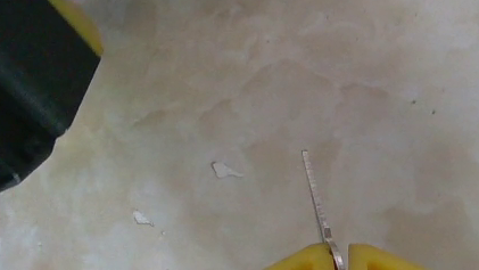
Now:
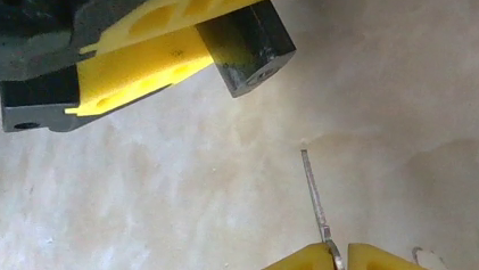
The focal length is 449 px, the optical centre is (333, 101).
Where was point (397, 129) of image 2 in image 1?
[190, 101]
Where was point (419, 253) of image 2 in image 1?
[214, 164]
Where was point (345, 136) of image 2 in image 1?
[161, 112]
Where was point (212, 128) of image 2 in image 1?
hidden
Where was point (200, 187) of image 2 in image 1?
[67, 170]
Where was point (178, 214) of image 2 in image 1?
[54, 194]
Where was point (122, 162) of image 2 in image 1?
out of view
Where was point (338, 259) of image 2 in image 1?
on the gripper
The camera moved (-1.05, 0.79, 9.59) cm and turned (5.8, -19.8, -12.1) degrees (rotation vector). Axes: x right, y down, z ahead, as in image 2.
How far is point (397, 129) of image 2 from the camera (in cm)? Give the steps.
Match in image 1: (190, 101)
Lens distortion: small
With the camera's turn undone = (190, 101) rotated by (-5.8, 19.8, 12.1) degrees = (347, 133)
Shift in x = 347 - 397 = -50 px
Pixels from centre = 347 - 333 = 14 px
Depth = (focal length * move right - pixels from centre * move ahead) / shift = (449 * (-1.05) - 14 * 9.59) / (-50) = (-471.45 - 134.26) / (-50) = -605.71 / (-50) = 12.1 cm
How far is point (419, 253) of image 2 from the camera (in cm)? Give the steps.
Match in image 1: (214, 164)
Lens distortion: small
With the camera's turn undone = (214, 164) rotated by (-5.8, 19.8, 12.1) degrees = (355, 198)
Shift in x = 355 - 419 = -64 px
Pixels from centre = 355 - 333 = 22 px
Depth = (focal length * move right - pixels from centre * move ahead) / shift = (449 * (-1.05) - 22 * 9.59) / (-64) = (-471.45 - 210.98) / (-64) = -682.43 / (-64) = 10.7 cm
